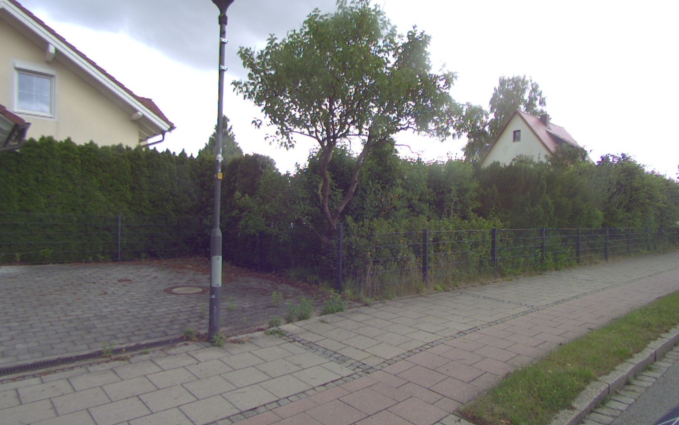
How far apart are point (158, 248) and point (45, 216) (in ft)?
8.27

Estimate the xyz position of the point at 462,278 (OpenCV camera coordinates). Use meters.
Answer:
(2.41, 1.24, 8.44)

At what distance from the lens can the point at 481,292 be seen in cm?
778

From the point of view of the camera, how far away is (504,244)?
33.9ft

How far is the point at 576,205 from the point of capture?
1345cm

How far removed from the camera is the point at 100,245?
9.50 metres

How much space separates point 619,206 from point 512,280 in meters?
9.67

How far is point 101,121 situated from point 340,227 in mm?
10447

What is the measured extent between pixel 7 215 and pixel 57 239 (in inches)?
39.0

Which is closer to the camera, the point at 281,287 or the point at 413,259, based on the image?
the point at 281,287

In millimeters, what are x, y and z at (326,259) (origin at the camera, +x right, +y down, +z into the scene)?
(-272, 901, 8474)

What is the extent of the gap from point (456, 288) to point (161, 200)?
7.36 metres

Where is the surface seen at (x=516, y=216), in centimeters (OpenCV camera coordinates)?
(463, 11, 1141)

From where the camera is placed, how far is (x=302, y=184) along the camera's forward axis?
944 centimetres

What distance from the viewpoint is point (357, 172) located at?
31.1 ft

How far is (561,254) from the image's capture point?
11680mm

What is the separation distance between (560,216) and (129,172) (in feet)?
38.4

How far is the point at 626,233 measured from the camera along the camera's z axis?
15.7 m

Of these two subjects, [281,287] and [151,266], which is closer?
[281,287]

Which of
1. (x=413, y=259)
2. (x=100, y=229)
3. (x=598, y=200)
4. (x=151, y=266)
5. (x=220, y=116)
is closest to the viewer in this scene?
(x=220, y=116)

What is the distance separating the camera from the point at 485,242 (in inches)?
385

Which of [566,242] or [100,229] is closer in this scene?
[100,229]

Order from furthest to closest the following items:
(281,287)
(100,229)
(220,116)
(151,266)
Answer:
1. (100,229)
2. (151,266)
3. (281,287)
4. (220,116)
